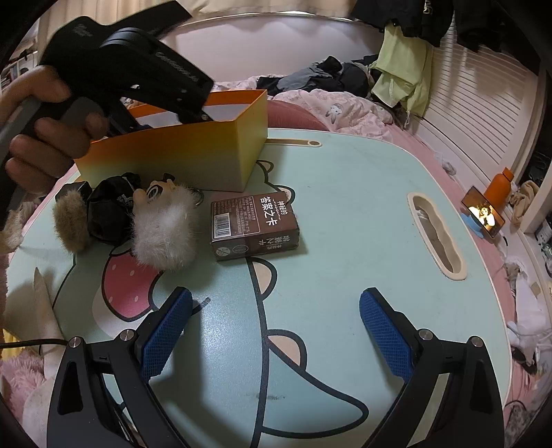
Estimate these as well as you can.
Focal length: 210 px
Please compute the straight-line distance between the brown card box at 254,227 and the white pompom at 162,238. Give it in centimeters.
Straight line: 5.5 cm.

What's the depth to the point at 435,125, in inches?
Looks like 25.9 in.

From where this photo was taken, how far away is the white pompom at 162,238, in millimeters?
I'd estimate 107 mm.

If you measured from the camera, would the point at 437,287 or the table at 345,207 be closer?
I'd say the point at 437,287.

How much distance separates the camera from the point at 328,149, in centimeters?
I'd say 24.3 cm.

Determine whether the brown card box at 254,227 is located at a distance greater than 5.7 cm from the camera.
yes

